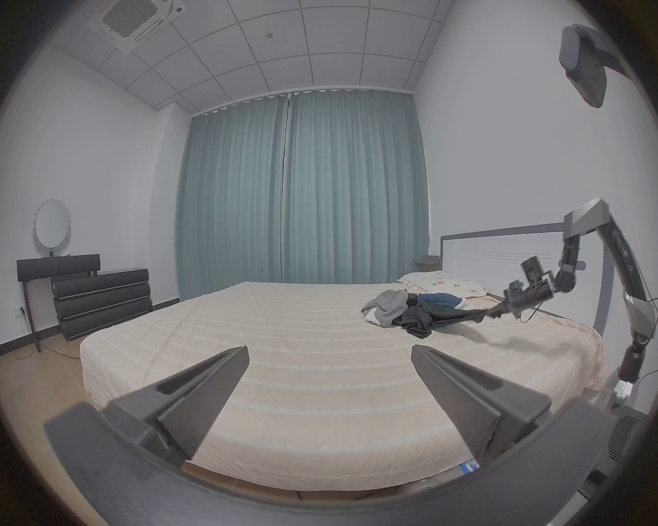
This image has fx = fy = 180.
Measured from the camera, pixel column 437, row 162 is 60.8 in away.
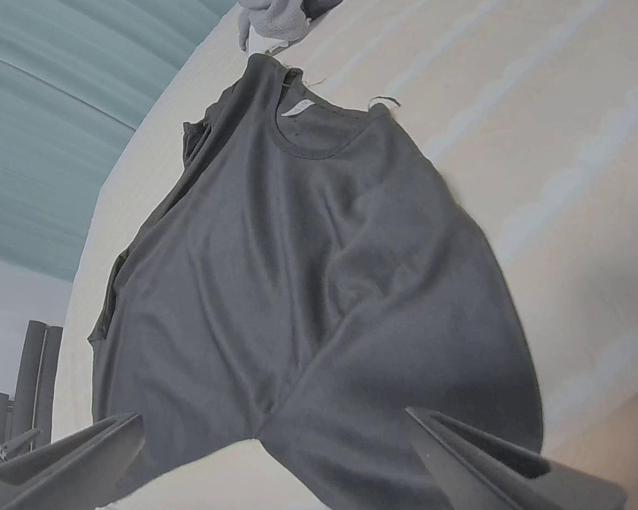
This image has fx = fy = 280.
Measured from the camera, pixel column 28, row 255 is 60.8 in away.
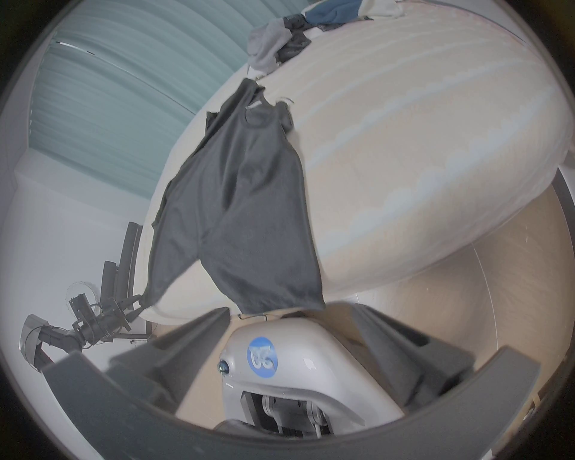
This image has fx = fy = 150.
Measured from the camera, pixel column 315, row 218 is 4.8 in away.
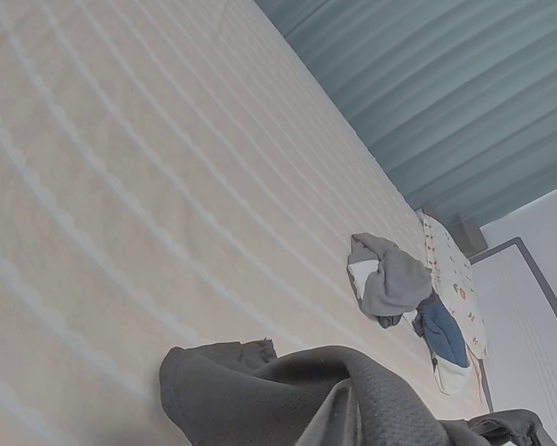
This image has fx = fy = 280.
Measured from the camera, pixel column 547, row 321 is 31.6 in away.
